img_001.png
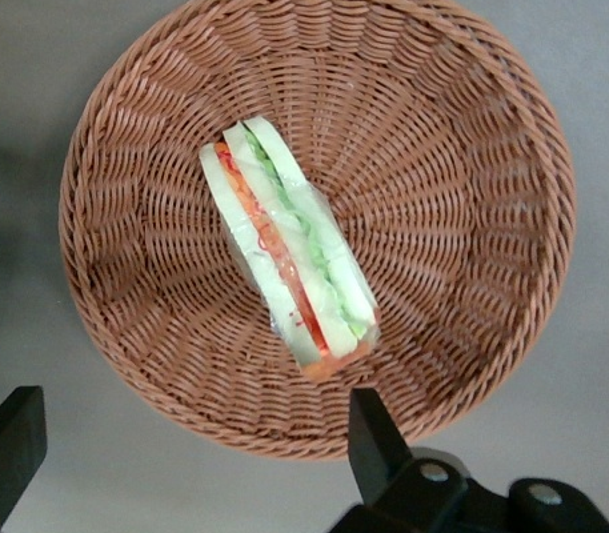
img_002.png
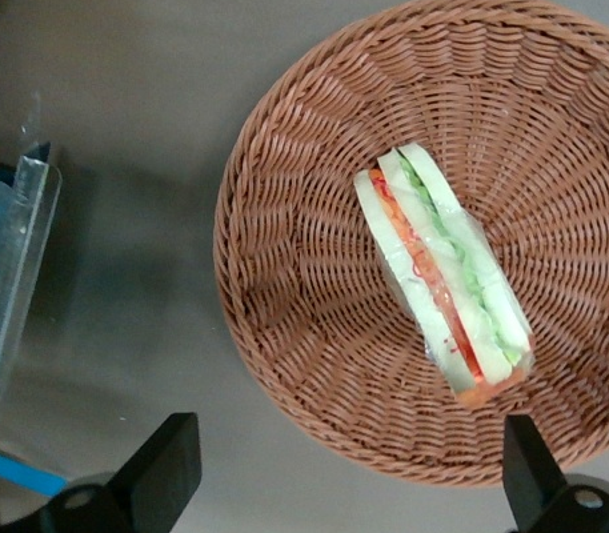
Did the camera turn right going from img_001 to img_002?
no
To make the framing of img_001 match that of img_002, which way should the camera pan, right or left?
left
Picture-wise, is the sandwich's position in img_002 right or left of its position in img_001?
right
